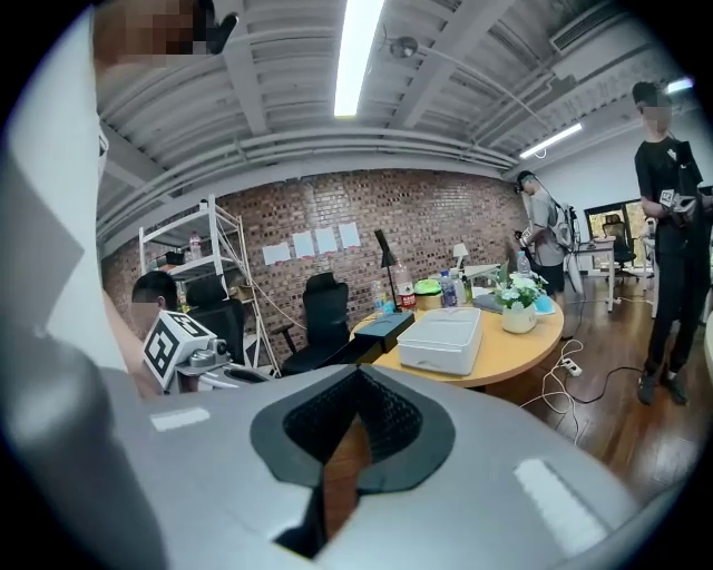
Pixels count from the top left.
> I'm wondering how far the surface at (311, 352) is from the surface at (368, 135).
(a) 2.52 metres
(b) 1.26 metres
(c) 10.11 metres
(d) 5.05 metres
a
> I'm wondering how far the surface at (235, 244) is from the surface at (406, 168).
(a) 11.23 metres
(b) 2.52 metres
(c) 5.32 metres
b
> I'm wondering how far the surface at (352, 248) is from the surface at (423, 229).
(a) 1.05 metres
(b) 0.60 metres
a
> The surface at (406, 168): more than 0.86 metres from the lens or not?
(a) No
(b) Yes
b
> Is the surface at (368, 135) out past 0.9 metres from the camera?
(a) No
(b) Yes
b
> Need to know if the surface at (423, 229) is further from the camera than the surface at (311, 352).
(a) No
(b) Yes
b
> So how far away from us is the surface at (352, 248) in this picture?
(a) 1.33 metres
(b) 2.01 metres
b
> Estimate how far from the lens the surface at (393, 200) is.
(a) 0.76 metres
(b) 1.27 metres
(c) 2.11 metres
c
